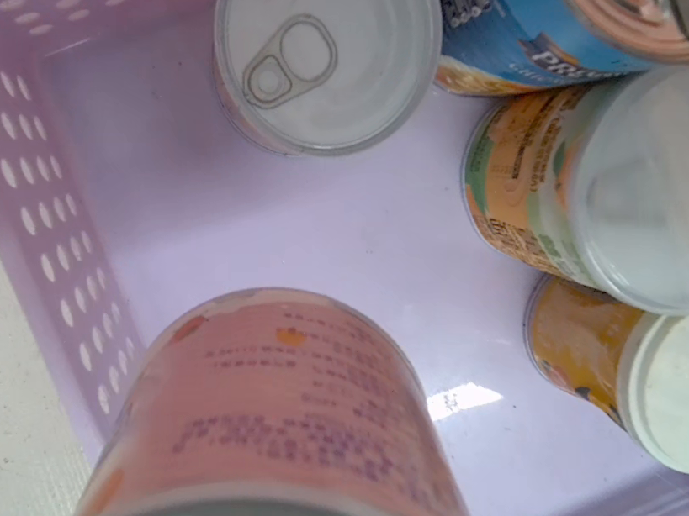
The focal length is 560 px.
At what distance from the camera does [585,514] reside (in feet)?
1.02

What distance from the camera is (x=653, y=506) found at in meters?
0.32

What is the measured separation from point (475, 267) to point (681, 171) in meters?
0.10

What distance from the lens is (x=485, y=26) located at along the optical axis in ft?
0.61

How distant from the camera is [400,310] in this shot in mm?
269

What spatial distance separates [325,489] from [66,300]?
0.13 meters

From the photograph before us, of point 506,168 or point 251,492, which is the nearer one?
point 251,492

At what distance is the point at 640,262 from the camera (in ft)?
0.65

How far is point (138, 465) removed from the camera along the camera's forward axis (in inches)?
3.31

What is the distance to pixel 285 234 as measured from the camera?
0.821 feet

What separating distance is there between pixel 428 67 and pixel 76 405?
0.15m

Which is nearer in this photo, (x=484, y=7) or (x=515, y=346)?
(x=484, y=7)

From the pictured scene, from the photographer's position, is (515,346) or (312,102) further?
(515,346)

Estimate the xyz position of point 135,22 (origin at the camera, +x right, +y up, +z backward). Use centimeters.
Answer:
(-8.7, 9.2, -22.0)

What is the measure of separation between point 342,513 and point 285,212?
0.593 ft

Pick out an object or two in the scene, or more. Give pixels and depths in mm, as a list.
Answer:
- pink-labelled can [272, 423]: 91 mm

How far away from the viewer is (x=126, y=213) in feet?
0.76

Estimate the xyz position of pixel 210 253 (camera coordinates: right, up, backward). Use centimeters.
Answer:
(-6.0, 0.2, -24.3)
